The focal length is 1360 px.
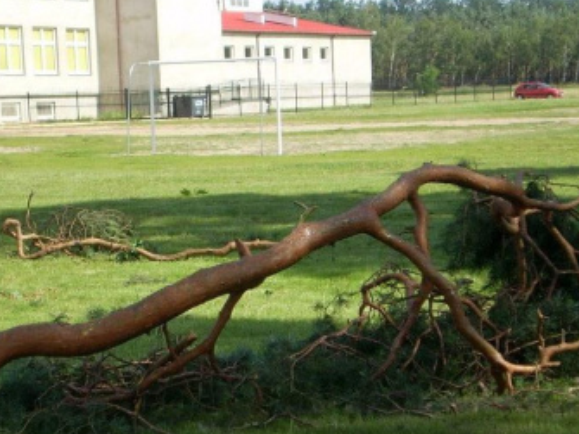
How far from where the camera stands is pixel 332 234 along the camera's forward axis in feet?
19.9

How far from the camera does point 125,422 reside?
6.28 metres

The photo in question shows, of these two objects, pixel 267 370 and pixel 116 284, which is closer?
pixel 267 370

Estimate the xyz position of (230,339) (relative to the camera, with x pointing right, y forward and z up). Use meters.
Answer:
(-0.37, 8.62, -0.78)

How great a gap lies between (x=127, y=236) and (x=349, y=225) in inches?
302

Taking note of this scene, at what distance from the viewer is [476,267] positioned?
789 centimetres

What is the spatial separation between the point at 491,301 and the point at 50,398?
8.22 ft

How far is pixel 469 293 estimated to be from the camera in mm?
7353

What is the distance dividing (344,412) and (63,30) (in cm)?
6316

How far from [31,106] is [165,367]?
6044 centimetres

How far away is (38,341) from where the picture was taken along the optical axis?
598 cm

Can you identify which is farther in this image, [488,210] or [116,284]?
[116,284]

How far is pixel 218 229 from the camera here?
15.2 meters

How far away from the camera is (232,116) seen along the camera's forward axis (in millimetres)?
69850

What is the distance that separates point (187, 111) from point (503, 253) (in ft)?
202

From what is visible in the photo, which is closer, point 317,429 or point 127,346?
point 317,429

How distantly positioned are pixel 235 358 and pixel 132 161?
24008mm

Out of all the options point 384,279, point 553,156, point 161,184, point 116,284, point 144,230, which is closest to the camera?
point 384,279

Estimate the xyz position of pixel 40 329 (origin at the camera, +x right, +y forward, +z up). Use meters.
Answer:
(-1.10, 6.01, -0.50)

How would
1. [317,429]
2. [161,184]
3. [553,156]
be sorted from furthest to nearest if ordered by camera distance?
[553,156], [161,184], [317,429]

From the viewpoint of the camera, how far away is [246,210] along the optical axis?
56.6 feet

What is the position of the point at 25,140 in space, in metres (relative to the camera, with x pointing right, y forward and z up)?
(-8.39, 43.20, 2.41)

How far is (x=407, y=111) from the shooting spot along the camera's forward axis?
72.8 meters
